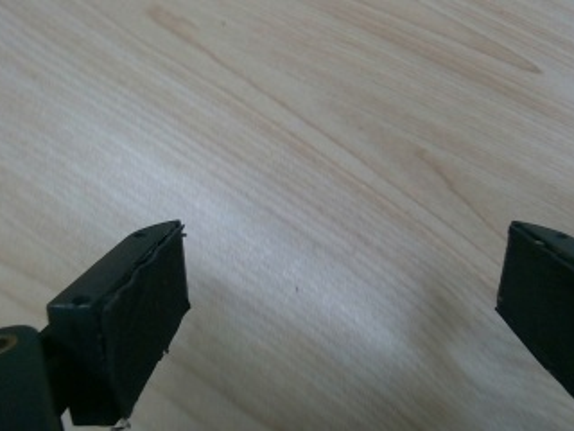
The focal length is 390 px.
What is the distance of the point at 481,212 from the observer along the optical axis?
0.414 feet

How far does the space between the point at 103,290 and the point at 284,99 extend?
0.097 meters

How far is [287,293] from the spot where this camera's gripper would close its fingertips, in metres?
0.024

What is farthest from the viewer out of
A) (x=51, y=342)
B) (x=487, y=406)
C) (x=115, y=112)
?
(x=115, y=112)

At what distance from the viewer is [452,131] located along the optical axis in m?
0.136

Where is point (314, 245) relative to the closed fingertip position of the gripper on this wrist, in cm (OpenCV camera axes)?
(-0.7, 0.3, 1.2)

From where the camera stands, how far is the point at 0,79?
144 millimetres

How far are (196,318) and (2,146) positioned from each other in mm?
89

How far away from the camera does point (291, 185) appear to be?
5.12 inches

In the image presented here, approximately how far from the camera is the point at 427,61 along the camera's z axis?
0.477 ft

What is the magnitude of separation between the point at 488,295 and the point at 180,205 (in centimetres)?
10.2

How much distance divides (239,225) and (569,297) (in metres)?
0.089

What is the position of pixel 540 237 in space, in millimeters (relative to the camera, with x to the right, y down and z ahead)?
(52, 5, 77)

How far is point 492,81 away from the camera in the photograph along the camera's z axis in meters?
0.142

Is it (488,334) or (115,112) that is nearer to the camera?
(488,334)

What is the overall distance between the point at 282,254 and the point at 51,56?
11.3cm

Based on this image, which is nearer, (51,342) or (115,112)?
(51,342)

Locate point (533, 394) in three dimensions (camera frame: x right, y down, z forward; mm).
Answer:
(72, 52, 109)

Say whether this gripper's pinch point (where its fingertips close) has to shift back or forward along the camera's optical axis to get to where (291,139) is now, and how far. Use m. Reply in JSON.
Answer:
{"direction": "forward", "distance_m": 0.024}

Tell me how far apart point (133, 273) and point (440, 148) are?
0.355 feet

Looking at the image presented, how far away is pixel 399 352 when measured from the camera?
0.113 meters

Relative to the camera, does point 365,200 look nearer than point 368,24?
Yes

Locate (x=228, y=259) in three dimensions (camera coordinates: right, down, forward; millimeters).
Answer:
(-18, 14, 122)

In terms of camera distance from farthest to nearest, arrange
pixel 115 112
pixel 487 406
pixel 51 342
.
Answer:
1. pixel 115 112
2. pixel 487 406
3. pixel 51 342

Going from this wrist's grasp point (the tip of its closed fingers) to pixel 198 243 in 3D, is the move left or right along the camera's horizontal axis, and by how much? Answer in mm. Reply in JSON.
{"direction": "left", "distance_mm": 43}

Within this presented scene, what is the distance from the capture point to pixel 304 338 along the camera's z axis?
0.114m

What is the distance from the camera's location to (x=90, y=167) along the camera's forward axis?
133 mm
